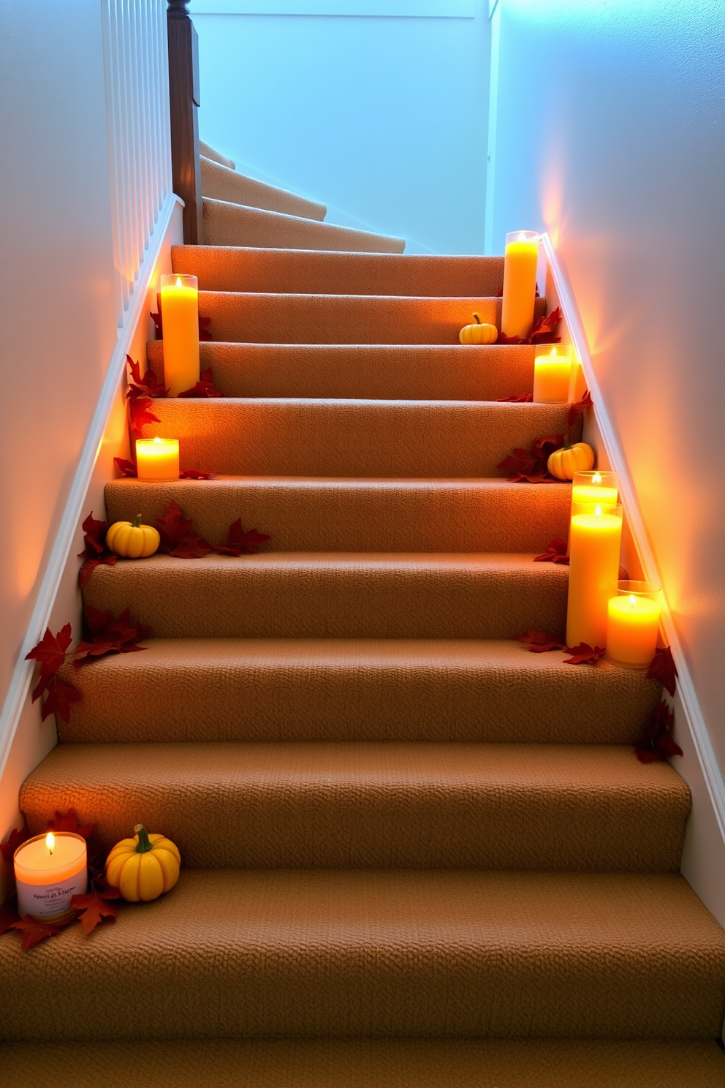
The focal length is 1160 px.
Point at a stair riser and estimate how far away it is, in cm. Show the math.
Pixel: (354, 702)
Edges: (75, 706), (653, 702)
Apparent size = √((653 - 75)² + (706 - 702)²) = 578 px
Real size ≈ 83.2 cm
Depth = focal length · real size / apparent size = 1160 · 83.2 / 578 = 167.0 cm
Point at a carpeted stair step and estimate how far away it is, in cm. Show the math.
Pixel: (373, 806)
Edges: (20, 795), (688, 811)
Apparent size = √((688 - 20)² + (811 - 795)²) = 668 px
Real size ≈ 89.6 cm
Depth = focal length · real size / apparent size = 1160 · 89.6 / 668 = 155.6 cm
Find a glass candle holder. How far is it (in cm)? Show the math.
Pixel: (591, 571)
Edges: (585, 641), (598, 505)
Apparent size = √((598 - 585)² + (641 - 505)²) = 137 px
Real size ≈ 19.9 cm
Depth = focal length · real size / apparent size = 1160 · 19.9 / 137 = 168.5 cm
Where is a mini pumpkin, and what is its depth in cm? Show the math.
Pixel: (142, 866)
Edges: (111, 885), (176, 847)
Apparent size = √((176 - 111)² + (885 - 847)²) = 75 px
Real size ≈ 9.5 cm
Depth = focal length · real size / apparent size = 1160 · 9.5 / 75 = 146.9 cm
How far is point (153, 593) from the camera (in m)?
1.789
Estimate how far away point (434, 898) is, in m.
1.503
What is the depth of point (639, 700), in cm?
166.4
